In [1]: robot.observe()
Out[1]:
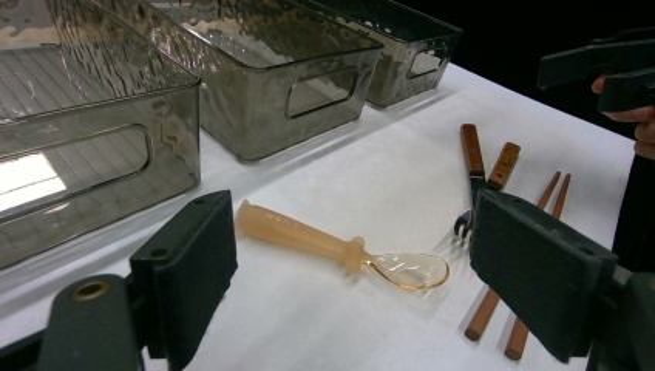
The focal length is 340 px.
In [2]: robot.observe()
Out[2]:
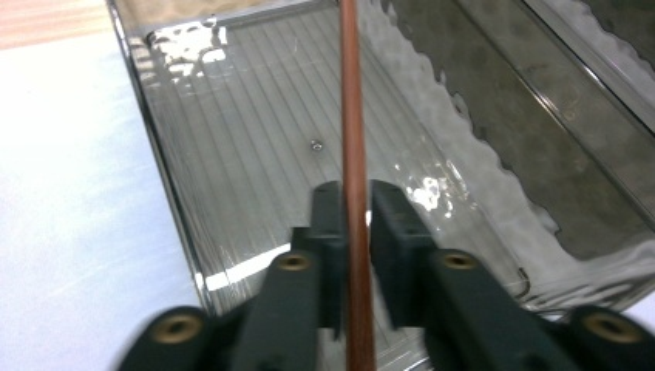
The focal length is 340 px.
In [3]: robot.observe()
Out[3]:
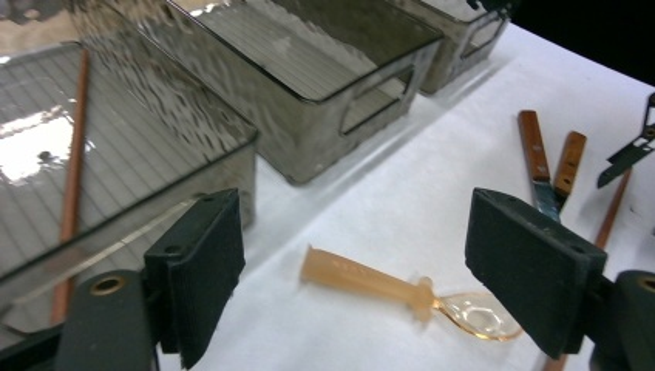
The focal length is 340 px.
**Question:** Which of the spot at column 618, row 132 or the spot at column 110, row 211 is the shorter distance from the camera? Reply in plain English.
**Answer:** Between the spot at column 110, row 211 and the spot at column 618, row 132, the nearer to the camera turns out to be the spot at column 110, row 211.

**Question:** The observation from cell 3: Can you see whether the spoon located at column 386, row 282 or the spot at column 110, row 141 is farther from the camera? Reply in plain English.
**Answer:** For the spoon located at column 386, row 282 versus the spot at column 110, row 141, the deeper object is the spot at column 110, row 141.

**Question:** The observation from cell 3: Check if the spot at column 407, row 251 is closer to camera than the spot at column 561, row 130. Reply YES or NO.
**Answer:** YES

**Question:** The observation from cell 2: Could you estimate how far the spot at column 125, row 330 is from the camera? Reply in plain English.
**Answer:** The distance between the lens and the spot at column 125, row 330 is 151mm.

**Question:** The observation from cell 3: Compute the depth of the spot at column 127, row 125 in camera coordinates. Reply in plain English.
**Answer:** The spot at column 127, row 125 sits 248mm from the camera.

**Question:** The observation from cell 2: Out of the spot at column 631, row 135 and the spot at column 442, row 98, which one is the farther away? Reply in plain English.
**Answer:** When the spot at column 631, row 135 and the spot at column 442, row 98 are compared by camera distance, the farther is the spot at column 442, row 98.

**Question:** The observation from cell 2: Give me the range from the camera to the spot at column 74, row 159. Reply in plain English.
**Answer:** Along the camera's viewing axis, the spot at column 74, row 159 is 183mm out.

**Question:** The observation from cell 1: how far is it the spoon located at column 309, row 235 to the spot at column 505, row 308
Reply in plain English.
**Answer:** The spoon located at column 309, row 235 and the spot at column 505, row 308 sit about 127mm from each other.

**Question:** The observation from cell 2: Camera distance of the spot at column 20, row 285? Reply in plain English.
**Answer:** The spot at column 20, row 285 sits 153mm from the camera.

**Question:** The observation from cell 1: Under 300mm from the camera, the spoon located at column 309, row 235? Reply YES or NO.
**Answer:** YES

